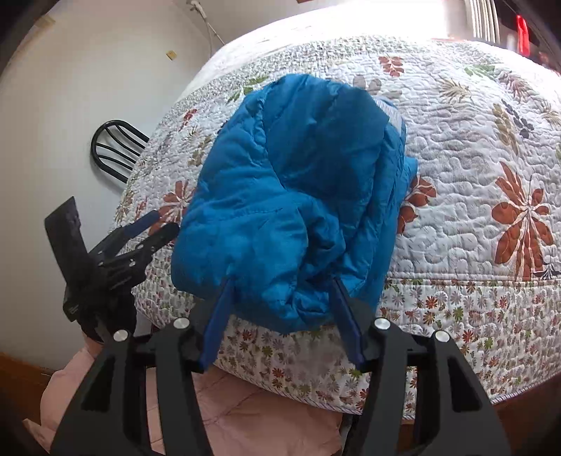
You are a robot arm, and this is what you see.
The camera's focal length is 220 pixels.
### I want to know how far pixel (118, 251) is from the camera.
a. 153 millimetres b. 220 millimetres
b.

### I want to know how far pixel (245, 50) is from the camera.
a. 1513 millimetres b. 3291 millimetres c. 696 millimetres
c.

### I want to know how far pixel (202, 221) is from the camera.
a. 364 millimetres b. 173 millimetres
b.

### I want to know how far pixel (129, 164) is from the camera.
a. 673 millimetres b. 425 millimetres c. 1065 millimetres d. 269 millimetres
c.

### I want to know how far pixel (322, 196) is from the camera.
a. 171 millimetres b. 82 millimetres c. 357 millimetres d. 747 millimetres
a.

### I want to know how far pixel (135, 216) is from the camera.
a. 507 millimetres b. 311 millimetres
a.

